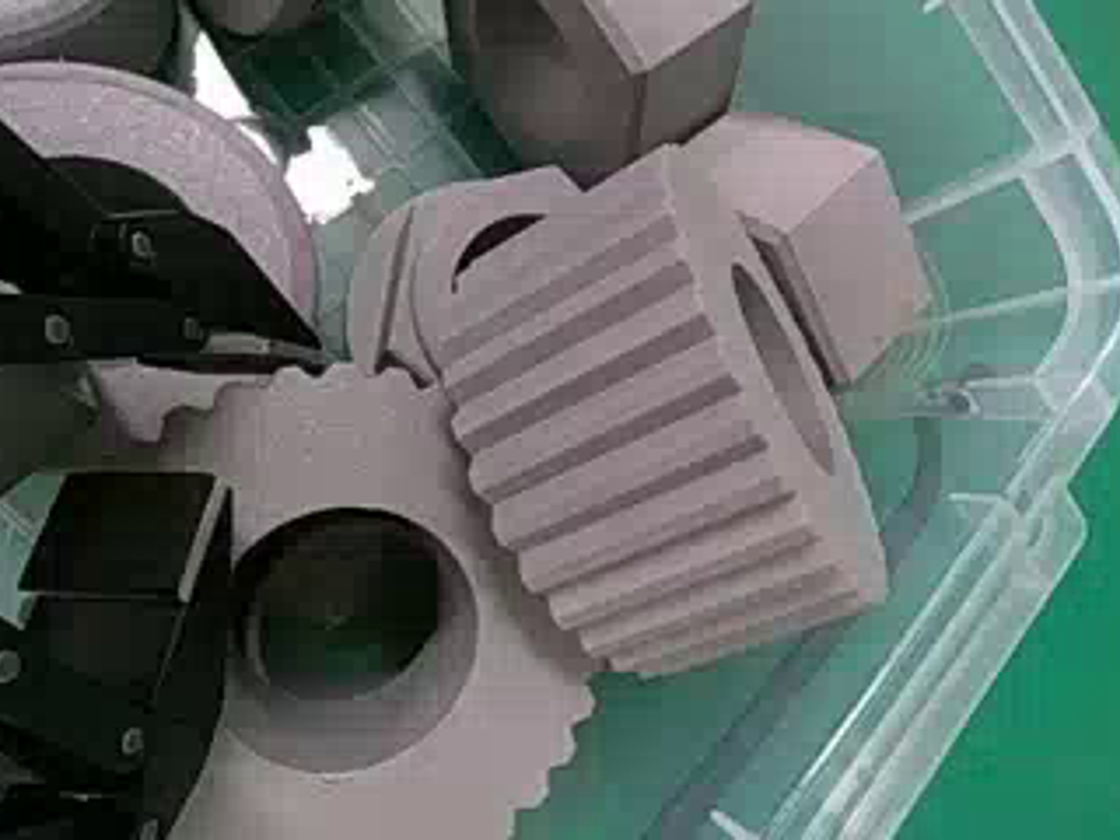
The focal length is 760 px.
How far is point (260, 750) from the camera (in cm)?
14.5
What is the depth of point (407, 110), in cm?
25.6
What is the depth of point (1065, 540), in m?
0.183
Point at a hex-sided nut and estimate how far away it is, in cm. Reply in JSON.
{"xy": [803, 180], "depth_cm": 19.7}
